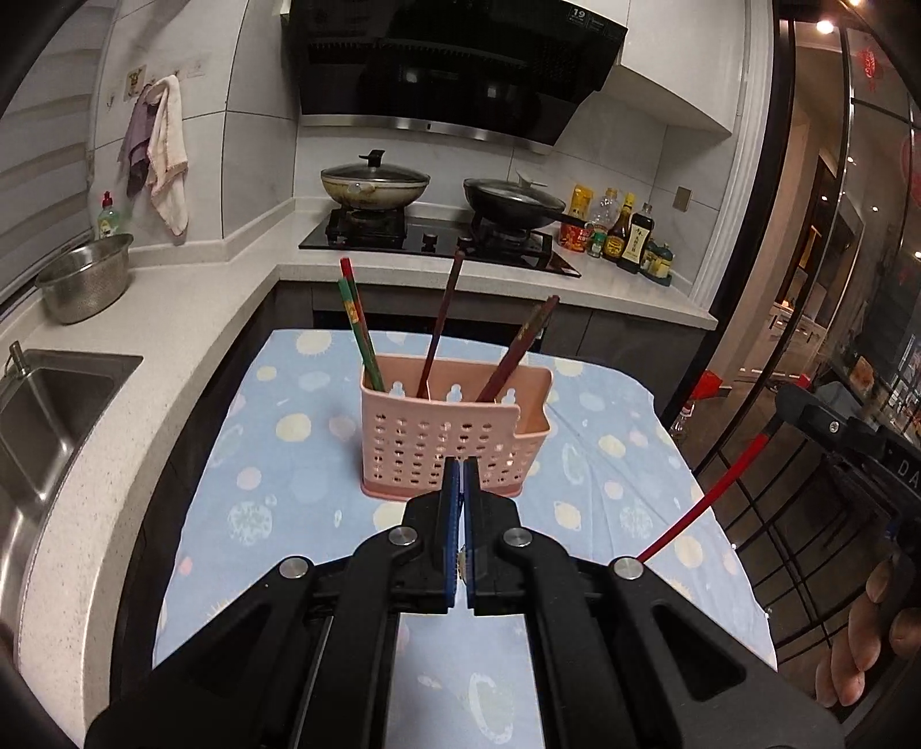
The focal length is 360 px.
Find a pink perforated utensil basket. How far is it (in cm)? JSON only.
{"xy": [407, 435], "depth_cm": 30.7}
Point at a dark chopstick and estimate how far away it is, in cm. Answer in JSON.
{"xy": [459, 256], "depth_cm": 29.1}
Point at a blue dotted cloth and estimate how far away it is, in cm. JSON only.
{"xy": [609, 479], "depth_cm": 43.4}
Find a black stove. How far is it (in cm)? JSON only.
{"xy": [350, 230], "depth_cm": 88.7}
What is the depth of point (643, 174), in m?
1.20
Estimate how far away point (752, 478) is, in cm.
146.1
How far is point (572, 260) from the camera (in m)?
1.10
